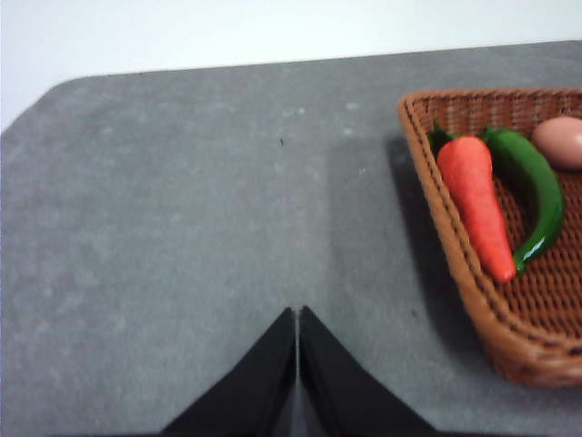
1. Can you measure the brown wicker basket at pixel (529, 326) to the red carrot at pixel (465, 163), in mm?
161
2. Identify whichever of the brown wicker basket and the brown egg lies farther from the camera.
brown egg
